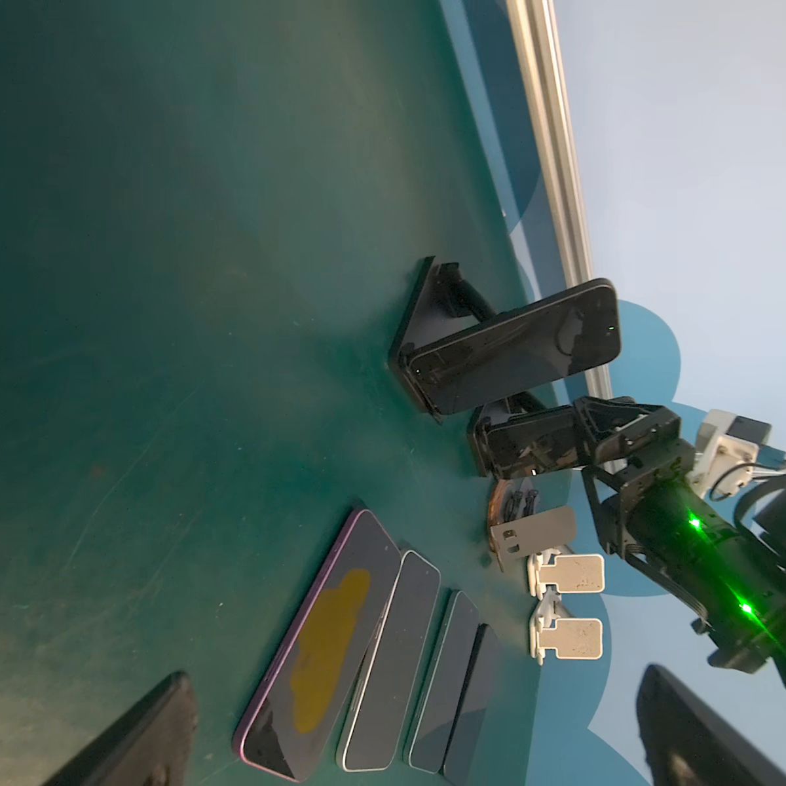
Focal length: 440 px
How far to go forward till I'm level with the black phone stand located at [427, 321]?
About 28.8 cm
